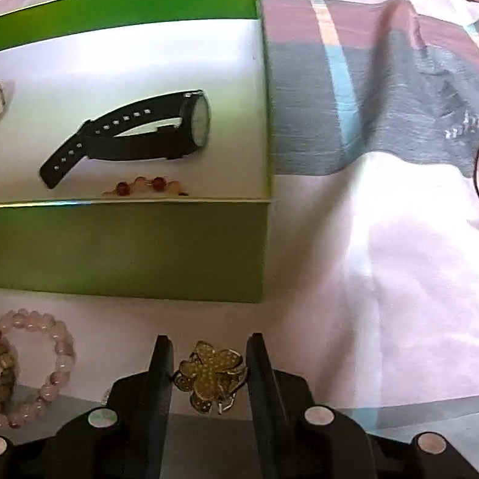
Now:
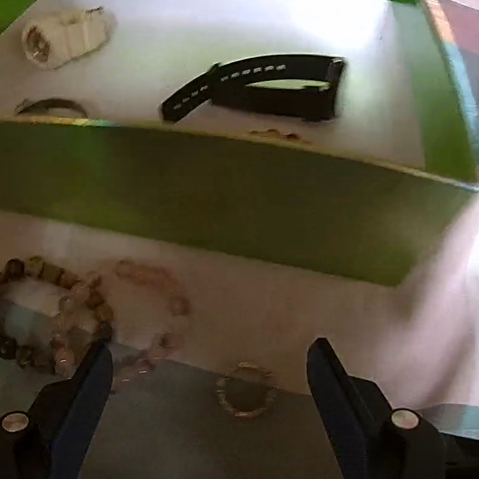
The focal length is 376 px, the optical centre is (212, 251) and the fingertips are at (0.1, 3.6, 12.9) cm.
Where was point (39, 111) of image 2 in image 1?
out of view
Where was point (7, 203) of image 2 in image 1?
out of view
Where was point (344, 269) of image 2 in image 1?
[205, 295]
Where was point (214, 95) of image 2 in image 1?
[89, 151]
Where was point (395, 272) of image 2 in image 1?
[250, 290]
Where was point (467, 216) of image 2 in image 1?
[336, 218]
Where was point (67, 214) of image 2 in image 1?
out of view
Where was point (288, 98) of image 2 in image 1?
[150, 141]
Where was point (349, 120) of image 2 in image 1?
[212, 149]
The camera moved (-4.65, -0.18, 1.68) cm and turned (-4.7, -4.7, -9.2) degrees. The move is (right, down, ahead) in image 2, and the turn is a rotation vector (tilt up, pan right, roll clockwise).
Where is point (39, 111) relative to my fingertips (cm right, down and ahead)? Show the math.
Match in image 1: out of view, so can't triangulate
Depth ≈ 19.3 cm
Right of the camera ≈ -10.1 cm
Down from the camera ≈ -8.2 cm
From the fingertips = (right, down, depth) - fingertips = (-10.1, -8.2, 19.3) - (0.1, 3.6, 12.9) = (-10.2, -11.8, 6.4) cm
Between the fingers? no
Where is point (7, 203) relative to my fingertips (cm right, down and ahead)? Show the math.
Match in image 1: out of view, so can't triangulate
Depth ≈ 17.1 cm
Right of the camera ≈ -10.5 cm
Down from the camera ≈ -2.5 cm
From the fingertips = (right, down, depth) - fingertips = (-10.5, -2.5, 17.1) - (0.1, 3.6, 12.9) = (-10.6, -6.1, 4.2) cm
Between the fingers? no
